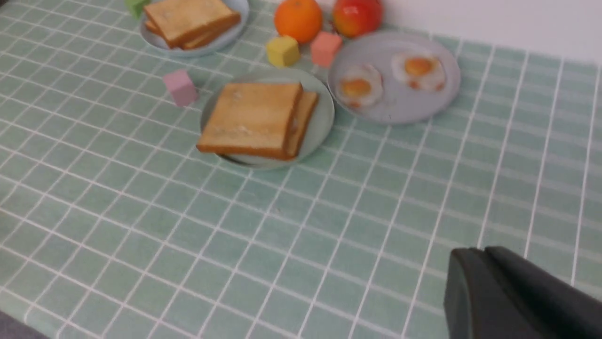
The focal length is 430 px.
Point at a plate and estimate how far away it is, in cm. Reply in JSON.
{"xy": [406, 106], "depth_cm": 58.9}
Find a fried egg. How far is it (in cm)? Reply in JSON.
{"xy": [416, 67], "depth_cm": 62.2}
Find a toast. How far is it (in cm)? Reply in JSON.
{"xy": [247, 128], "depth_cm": 54.1}
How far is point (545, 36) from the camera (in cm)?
60.6
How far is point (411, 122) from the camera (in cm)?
56.6
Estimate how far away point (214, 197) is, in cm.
53.9
